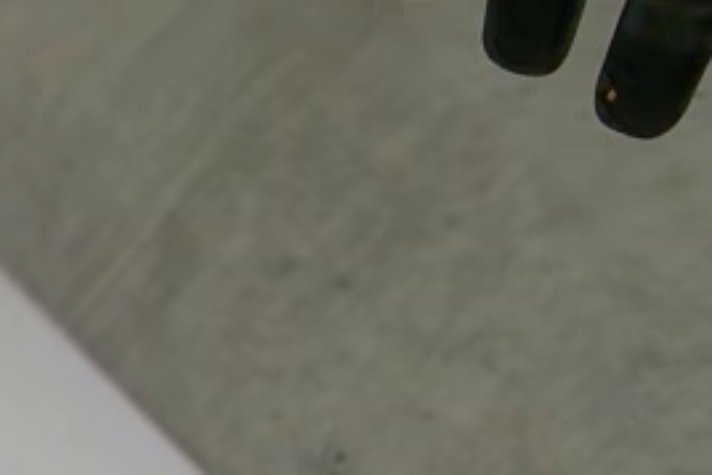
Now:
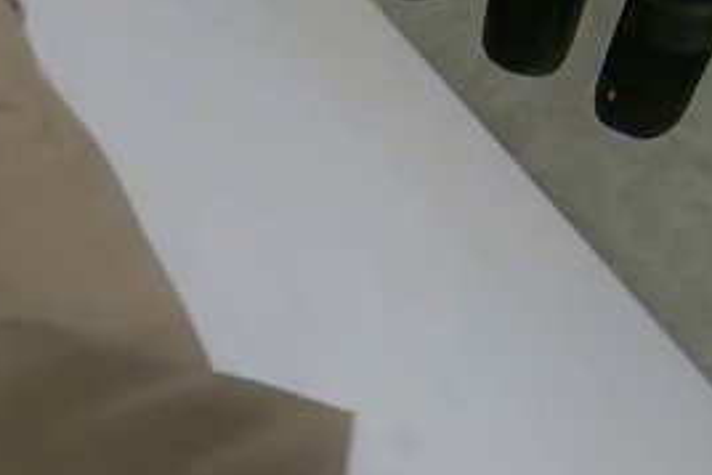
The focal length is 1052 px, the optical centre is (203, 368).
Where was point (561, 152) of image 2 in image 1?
[152, 371]
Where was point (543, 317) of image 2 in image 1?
out of view
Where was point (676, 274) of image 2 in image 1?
out of view
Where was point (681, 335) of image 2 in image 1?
out of view
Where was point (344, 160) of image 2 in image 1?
out of view
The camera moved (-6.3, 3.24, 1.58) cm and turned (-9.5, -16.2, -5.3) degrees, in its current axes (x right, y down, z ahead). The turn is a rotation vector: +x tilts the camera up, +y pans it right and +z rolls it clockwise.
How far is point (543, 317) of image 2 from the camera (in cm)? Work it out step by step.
Same point in image 1: out of view, so can't triangulate
Estimated depth ≈ 58.4 cm
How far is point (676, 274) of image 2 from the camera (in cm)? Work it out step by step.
Same point in image 1: out of view, so can't triangulate
Estimated depth ≈ 67.9 cm
